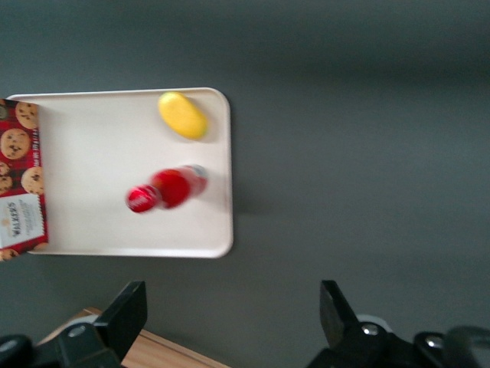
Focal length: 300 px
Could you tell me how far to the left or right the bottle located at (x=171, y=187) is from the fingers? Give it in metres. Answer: 0.078 metres left, more or less.
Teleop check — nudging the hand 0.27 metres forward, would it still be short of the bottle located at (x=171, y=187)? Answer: No
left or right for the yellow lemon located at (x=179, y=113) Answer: My answer: left.
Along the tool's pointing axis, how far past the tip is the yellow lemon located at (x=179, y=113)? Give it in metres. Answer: Around 0.279 metres to go.
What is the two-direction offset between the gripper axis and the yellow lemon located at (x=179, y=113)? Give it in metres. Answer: Move the gripper 0.089 metres left and 0.119 metres up.
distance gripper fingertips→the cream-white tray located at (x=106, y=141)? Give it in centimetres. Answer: The gap is 41.2 centimetres.
